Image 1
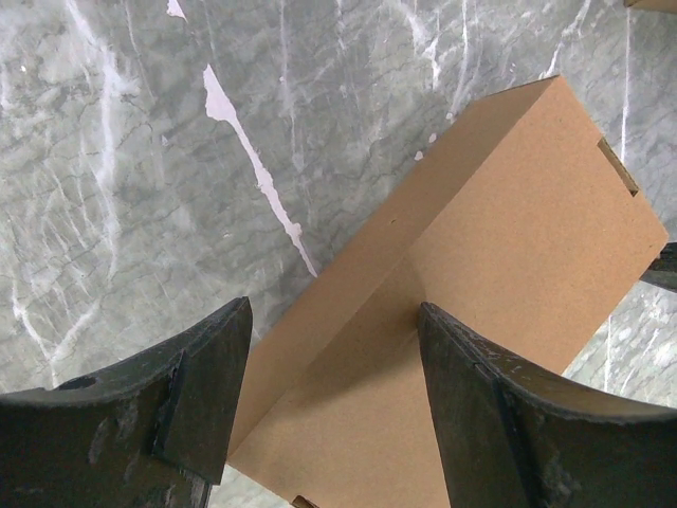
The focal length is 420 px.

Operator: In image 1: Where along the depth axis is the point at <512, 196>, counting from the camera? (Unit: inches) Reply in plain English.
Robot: The point at <512, 196> sits about 5.9 inches away.
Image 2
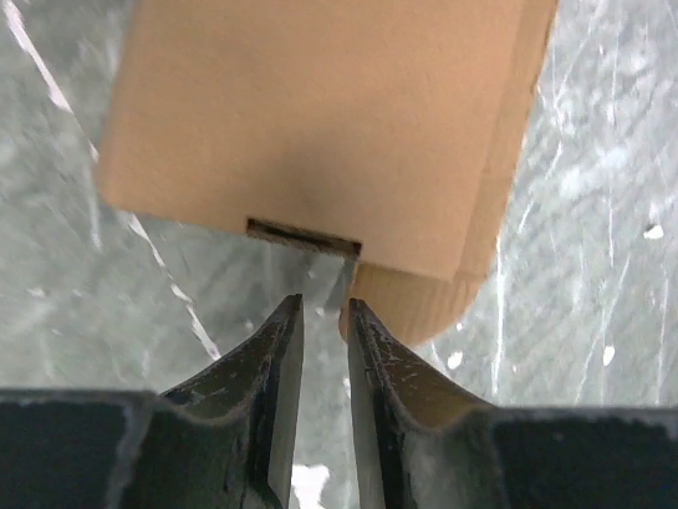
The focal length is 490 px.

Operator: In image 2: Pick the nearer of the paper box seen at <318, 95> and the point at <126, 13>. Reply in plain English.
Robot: Closer: the paper box seen at <318, 95>
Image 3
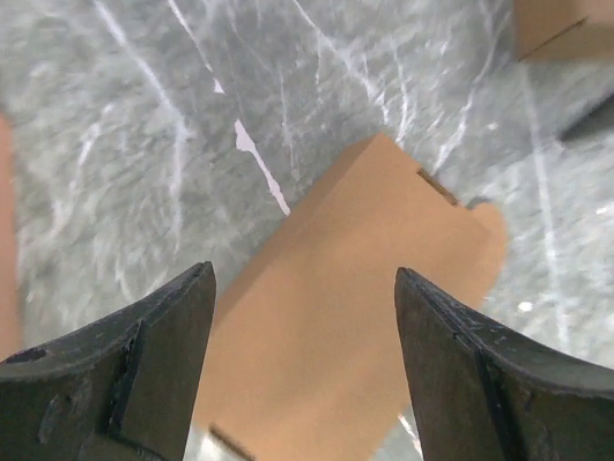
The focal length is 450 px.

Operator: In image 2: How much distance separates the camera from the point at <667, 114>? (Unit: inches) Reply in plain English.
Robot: About 10.0 inches.
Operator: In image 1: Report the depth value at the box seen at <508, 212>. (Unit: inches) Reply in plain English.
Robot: Maybe 6.0 inches.
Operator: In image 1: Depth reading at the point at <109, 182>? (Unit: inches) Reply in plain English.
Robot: I'd estimate 6.3 inches.
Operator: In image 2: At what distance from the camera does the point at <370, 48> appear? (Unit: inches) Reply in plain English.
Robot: Looks like 4.5 inches.
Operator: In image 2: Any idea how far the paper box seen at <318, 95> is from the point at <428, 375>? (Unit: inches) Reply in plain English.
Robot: Somewhere around 2.6 inches.
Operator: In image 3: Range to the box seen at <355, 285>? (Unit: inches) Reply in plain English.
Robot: About 9.6 inches from the camera.
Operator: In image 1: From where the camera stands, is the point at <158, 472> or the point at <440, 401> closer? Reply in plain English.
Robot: The point at <158, 472> is closest.
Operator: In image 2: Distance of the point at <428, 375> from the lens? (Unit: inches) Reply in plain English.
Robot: It's roughly 3.6 inches from the lens.
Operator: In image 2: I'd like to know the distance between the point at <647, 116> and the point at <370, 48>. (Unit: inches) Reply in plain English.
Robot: Estimated: 8.0 inches.
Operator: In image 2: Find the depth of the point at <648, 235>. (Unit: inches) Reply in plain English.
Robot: I'd estimate 10.4 inches.
